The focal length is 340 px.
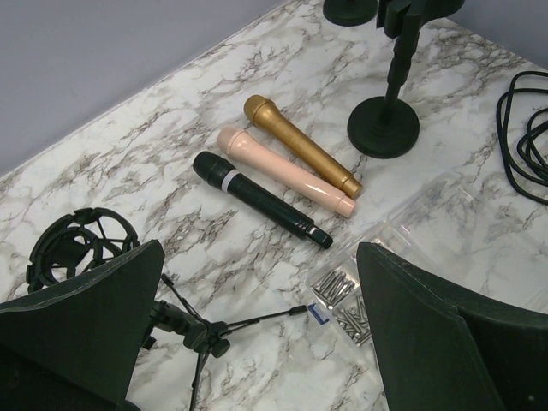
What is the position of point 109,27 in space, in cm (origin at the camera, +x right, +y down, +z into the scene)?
(-27.0, -29.4, 53.6)

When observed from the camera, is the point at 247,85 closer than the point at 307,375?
No

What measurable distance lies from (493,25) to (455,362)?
0.754m

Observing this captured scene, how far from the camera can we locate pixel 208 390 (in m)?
0.395

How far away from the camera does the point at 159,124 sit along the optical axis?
0.593 meters

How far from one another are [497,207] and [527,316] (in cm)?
46.9

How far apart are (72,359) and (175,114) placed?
0.574m

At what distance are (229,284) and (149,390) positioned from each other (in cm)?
15.6

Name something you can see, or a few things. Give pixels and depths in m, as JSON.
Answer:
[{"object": "screw box", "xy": [342, 304], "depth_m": 0.420}, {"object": "empty stand", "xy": [384, 127], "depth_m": 0.517}]

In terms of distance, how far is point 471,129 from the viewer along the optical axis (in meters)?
0.522

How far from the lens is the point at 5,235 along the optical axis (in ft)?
1.709

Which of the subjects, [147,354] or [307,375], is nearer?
[307,375]

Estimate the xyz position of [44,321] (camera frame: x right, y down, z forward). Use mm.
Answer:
(-50, 24, 71)

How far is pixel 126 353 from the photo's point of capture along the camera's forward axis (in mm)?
111

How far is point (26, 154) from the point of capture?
0.585 m

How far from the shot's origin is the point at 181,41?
63.4cm

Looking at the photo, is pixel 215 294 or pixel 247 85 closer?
pixel 215 294

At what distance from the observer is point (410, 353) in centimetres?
9.4
